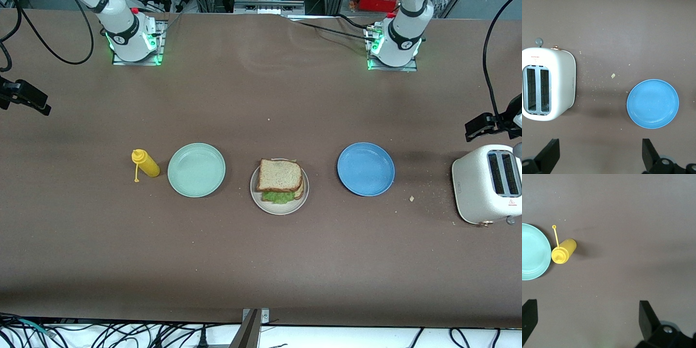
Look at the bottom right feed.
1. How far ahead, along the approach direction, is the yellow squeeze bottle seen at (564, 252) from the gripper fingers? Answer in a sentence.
The gripper's remaining advance to be level with the yellow squeeze bottle seen at (564, 252) is 29.7 cm.
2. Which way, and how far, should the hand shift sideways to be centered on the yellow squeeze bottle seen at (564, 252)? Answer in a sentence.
Taken left-right from the claw, the yellow squeeze bottle seen at (564, 252) is located 8.5 cm to the left.
